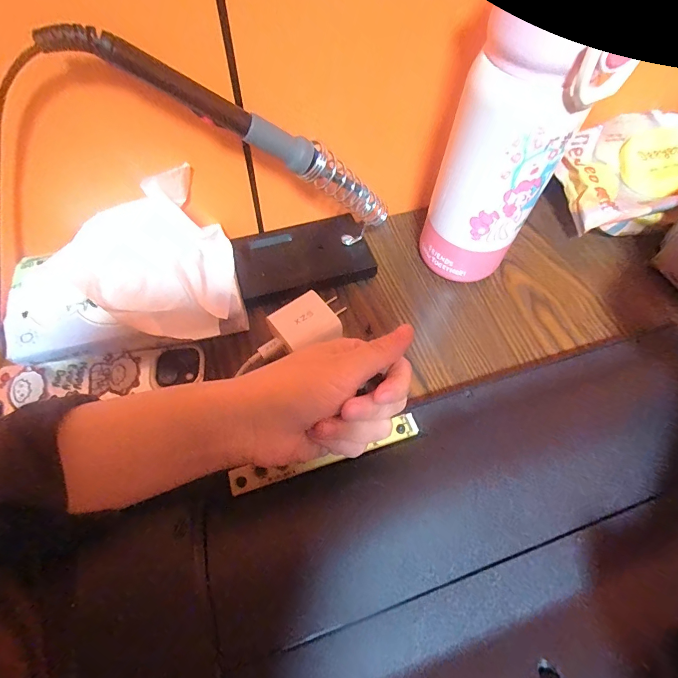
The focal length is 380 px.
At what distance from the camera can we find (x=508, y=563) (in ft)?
0.630

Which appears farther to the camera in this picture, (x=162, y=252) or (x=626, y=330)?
(x=626, y=330)

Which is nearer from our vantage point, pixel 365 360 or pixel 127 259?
pixel 365 360

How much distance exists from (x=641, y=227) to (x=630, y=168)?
5.4cm

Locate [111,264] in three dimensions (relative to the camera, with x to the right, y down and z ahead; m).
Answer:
(-0.141, -0.046, 0.238)

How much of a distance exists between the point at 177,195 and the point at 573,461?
0.987 feet

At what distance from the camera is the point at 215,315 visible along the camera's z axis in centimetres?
26.7

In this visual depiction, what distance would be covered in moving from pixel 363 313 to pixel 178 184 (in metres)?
0.161

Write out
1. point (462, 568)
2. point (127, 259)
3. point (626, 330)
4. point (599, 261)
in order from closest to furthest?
point (462, 568)
point (127, 259)
point (626, 330)
point (599, 261)

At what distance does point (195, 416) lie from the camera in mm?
195

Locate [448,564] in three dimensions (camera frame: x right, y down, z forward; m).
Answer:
(0.055, 0.112, 0.191)

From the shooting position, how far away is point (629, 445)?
22.6 cm

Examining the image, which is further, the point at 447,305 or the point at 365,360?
the point at 447,305

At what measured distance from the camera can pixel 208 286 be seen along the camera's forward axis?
26.4 cm

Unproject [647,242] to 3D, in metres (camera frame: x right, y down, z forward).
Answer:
(0.288, -0.091, 0.358)

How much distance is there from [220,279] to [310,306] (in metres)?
0.066

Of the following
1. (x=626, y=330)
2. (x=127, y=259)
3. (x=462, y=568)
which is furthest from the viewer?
(x=626, y=330)

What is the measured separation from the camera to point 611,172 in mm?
348

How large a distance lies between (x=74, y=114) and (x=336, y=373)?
21.9cm

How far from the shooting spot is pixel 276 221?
1.078ft

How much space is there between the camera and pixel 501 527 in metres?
0.202

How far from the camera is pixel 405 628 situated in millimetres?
177

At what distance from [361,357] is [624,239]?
31.6 cm
